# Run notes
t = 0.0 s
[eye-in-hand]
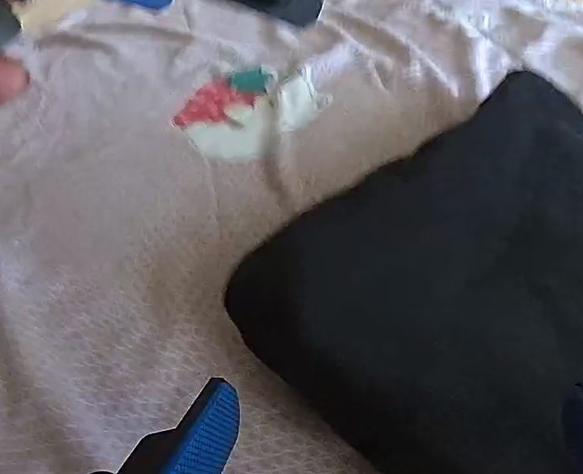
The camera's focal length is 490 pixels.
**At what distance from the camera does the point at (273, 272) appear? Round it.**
approximately 16 cm

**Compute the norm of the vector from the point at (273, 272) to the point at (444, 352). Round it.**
approximately 6 cm

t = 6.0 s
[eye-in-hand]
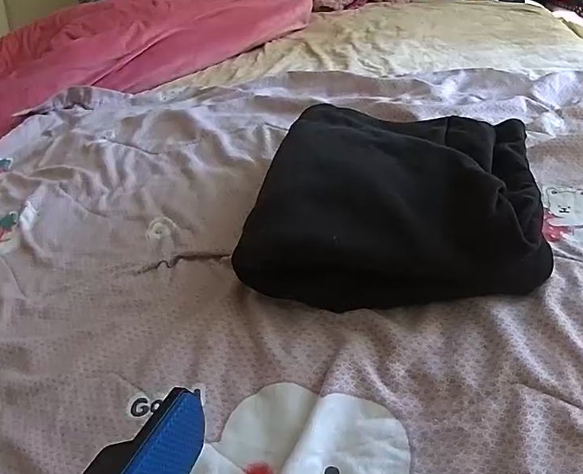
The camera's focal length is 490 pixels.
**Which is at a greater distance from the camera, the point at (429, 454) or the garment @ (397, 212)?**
the garment @ (397, 212)

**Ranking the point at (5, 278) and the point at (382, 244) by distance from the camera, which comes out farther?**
the point at (5, 278)

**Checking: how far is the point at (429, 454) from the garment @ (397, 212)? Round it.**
approximately 14 cm

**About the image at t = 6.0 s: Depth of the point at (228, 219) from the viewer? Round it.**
approximately 43 cm

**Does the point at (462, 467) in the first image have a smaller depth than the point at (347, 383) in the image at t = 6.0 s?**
yes

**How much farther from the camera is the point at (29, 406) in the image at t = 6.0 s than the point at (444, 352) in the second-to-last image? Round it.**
14 cm

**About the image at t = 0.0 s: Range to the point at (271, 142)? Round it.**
approximately 25 cm

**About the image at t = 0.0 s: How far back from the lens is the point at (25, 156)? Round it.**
approximately 27 cm

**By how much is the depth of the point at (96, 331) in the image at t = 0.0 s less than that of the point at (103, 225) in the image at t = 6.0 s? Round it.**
29 cm

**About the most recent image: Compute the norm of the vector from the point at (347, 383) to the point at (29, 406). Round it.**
approximately 21 cm

